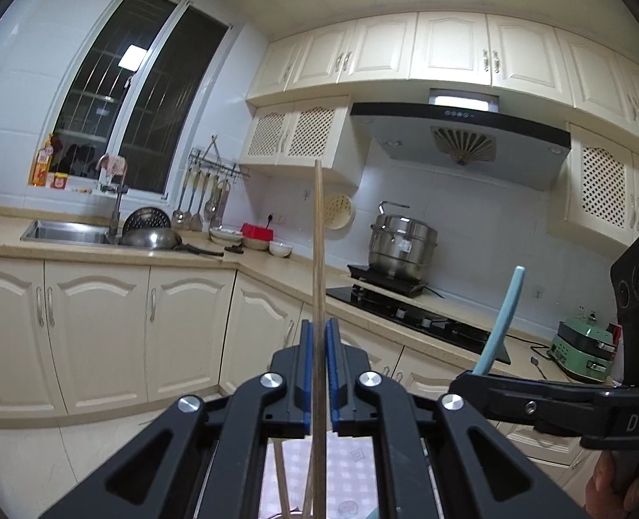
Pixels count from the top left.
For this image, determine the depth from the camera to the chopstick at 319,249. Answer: 15.0 centimeters.
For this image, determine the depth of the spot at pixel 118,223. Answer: 102.4 centimeters.
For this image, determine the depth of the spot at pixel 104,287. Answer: 69.8 centimeters.
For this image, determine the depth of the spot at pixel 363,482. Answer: 27.4 centimeters.
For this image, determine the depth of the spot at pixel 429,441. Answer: 6.4 centimeters.
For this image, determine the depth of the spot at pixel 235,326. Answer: 120.1 centimeters.
